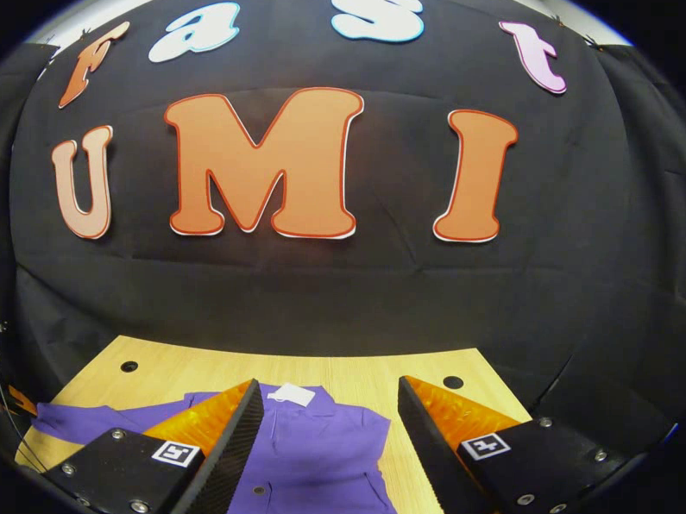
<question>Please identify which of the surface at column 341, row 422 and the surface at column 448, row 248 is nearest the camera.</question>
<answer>The surface at column 341, row 422.</answer>
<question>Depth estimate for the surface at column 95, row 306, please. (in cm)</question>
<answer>54.0 centimeters.</answer>
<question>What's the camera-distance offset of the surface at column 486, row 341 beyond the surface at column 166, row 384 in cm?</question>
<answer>20.5 centimeters.</answer>
